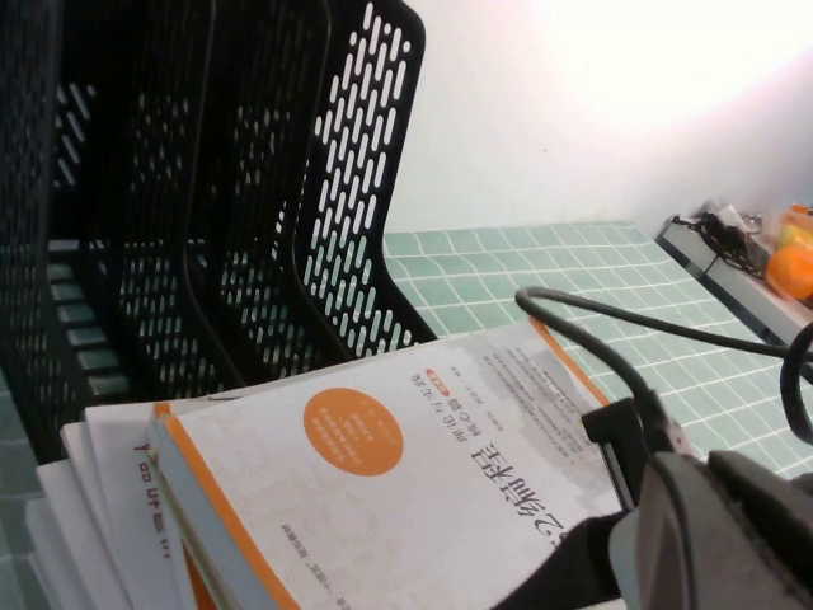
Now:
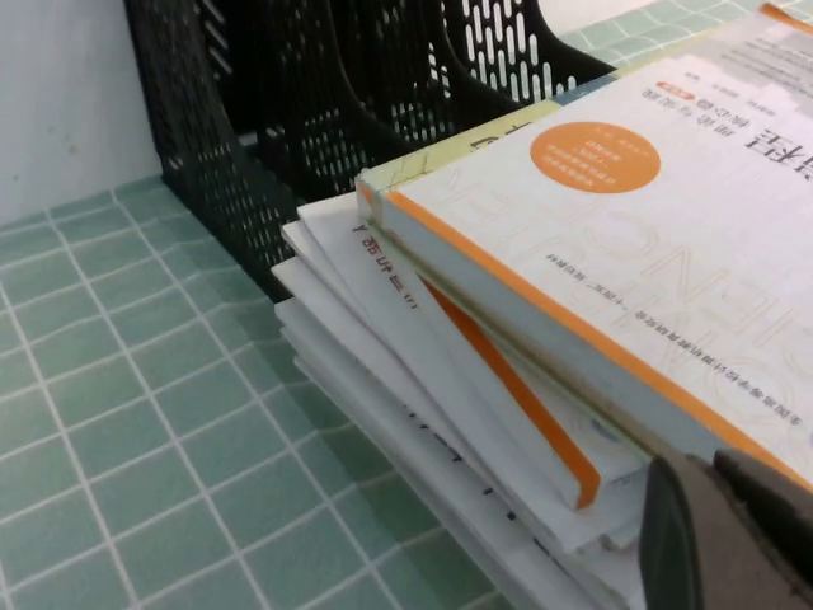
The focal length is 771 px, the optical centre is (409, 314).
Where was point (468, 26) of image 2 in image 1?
[318, 219]
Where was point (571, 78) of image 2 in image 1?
[389, 311]
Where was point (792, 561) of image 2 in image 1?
on the gripper
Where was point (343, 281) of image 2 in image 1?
[106, 504]
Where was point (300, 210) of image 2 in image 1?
[88, 411]
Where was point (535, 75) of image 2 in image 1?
[361, 292]
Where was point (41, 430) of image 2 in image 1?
out of view
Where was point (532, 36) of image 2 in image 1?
[369, 260]
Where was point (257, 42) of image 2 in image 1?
[111, 169]
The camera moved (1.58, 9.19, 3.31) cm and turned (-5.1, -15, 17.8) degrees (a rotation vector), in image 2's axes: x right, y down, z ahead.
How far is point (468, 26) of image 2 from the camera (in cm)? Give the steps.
Same point in image 1: (318, 219)
Lens distortion: small
Without the rotation = (318, 219) rotated by (5.1, 15, -17.8) degrees = (482, 151)
Shift in y = 151 - 26 = 125 px
Pixels from centre = 151 - 314 = -163 px
Depth = (focal length × move down - pixels from centre × move ahead) / shift = (771 × 9.19 - (-163) × 3.31) / 125 = (7085.49 - (-539.53)) / 125 = 7625.02 / 125 = 61.0 cm
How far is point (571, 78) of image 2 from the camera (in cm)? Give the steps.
Same point in image 1: (389, 311)
Lens distortion: small
Without the rotation = (389, 311) rotated by (5.1, 15, -17.8) degrees = (581, 216)
Shift in y = 216 - 78 = 138 px
Pixels from centre = 216 - 314 = -98 px
Depth = (focal length × move down - pixels from centre × move ahead) / shift = (771 × 9.19 - (-98) × 3.31) / 138 = (7085.49 - (-324.38)) / 138 = 7409.87 / 138 = 53.7 cm
